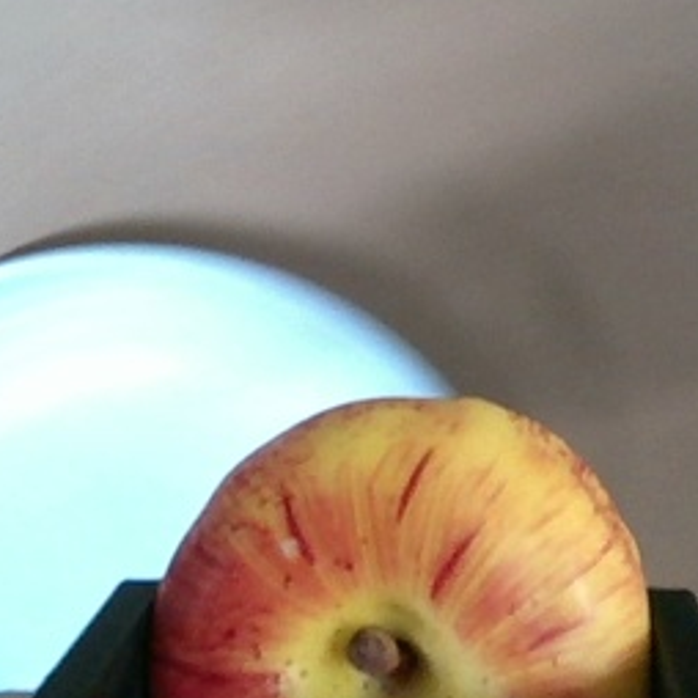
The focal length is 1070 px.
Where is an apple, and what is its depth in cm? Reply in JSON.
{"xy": [399, 614], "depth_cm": 13.0}
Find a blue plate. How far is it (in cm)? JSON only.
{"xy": [15, 446], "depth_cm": 28.0}
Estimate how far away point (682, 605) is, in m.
0.15
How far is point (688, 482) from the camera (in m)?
0.31
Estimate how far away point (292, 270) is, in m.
0.28
